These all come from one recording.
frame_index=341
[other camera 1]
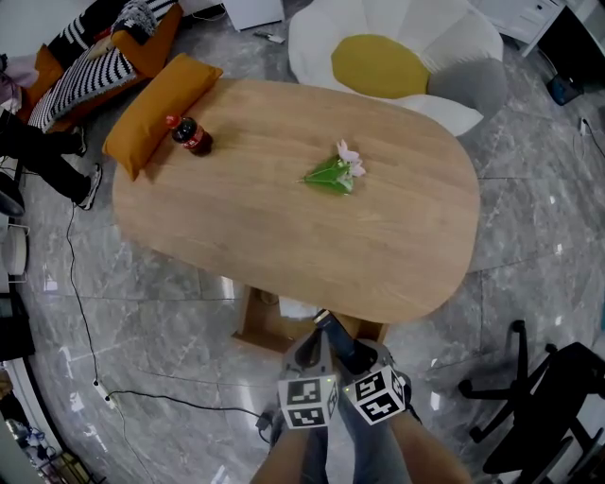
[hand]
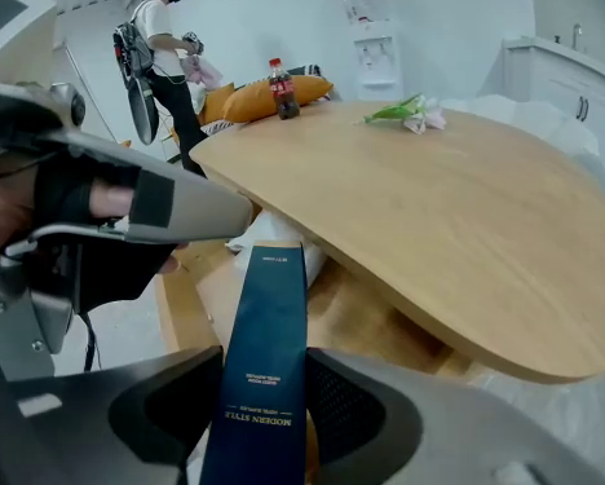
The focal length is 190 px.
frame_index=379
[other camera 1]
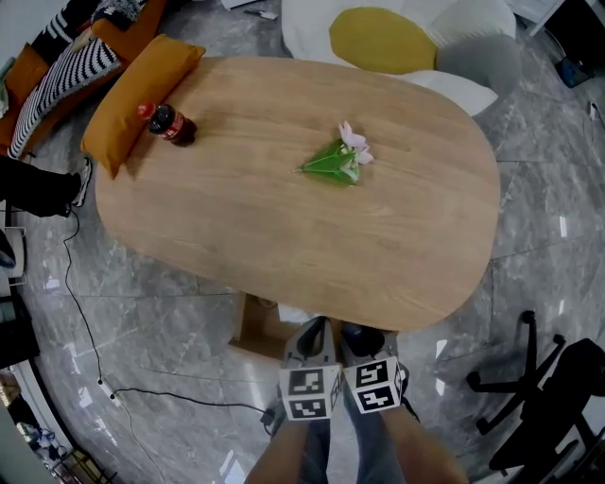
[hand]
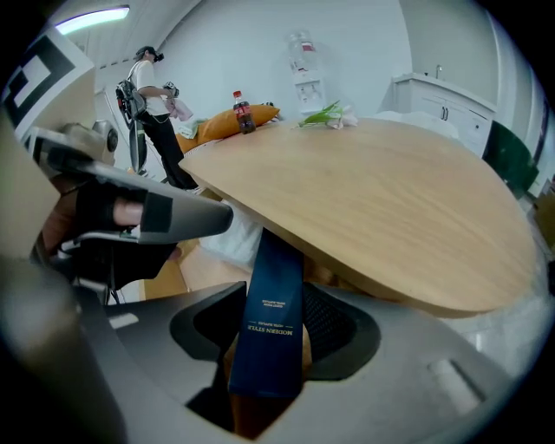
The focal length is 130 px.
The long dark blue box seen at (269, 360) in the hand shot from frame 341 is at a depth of 3.5 inches.
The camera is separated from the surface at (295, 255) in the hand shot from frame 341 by 5.2 inches.
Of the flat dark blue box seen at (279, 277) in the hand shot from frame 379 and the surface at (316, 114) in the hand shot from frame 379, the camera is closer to the flat dark blue box seen at (279, 277) in the hand shot from frame 379.
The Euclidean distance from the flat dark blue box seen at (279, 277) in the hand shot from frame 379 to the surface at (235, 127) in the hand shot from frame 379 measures 25.1 inches.
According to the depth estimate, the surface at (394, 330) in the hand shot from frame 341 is 7.0 inches from the camera.
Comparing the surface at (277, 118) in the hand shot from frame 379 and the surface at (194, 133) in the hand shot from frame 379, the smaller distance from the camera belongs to the surface at (277, 118) in the hand shot from frame 379.
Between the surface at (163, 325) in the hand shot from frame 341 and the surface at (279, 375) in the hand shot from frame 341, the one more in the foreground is the surface at (279, 375) in the hand shot from frame 341.
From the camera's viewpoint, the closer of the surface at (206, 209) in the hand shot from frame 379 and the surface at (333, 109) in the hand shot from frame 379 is the surface at (206, 209) in the hand shot from frame 379.
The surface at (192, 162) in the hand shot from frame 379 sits 12.5 inches from the camera.
